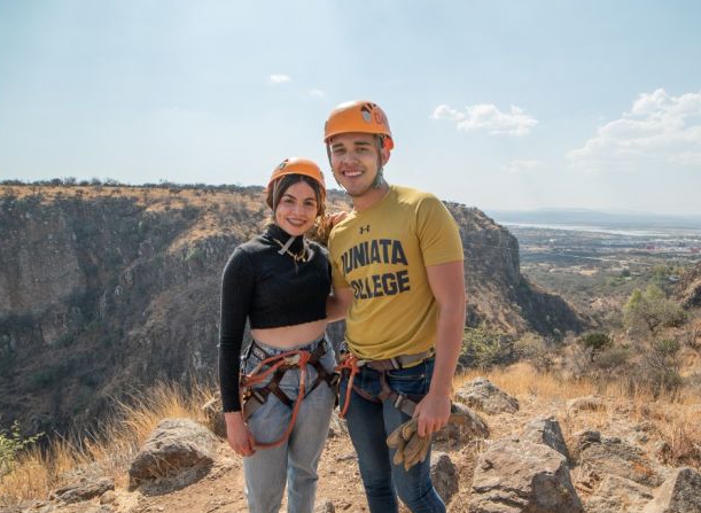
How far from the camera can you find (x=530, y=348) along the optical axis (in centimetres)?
2534

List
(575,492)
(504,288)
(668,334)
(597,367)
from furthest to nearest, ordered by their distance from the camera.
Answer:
(504,288) > (668,334) > (597,367) > (575,492)

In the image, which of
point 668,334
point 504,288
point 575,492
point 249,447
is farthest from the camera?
point 504,288

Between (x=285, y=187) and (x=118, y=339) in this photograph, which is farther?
(x=118, y=339)

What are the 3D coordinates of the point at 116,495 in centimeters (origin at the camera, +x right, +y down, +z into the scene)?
(-224, 230, 394)

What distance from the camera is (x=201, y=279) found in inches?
1603

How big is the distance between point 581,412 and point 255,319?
189 inches

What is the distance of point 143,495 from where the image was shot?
3.91 meters

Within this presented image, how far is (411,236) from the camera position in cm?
196

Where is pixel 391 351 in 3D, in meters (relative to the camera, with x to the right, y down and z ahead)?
(0.21, 0.48, 2.06)

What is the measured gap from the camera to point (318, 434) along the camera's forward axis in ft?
7.69

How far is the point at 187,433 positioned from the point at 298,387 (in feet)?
9.40

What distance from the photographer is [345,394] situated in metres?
2.21

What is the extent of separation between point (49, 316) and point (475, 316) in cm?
4110

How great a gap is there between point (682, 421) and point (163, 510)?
207 inches

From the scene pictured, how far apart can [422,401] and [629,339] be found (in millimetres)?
21342

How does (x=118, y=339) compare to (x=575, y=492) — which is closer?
(x=575, y=492)

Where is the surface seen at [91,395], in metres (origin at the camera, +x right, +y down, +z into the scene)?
(-20.65, 11.17, 33.33)

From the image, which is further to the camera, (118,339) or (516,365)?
(118,339)

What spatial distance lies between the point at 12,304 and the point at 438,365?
171 feet

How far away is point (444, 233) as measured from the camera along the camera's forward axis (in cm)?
192

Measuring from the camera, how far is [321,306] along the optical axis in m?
2.36

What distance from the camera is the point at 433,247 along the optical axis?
6.24 feet
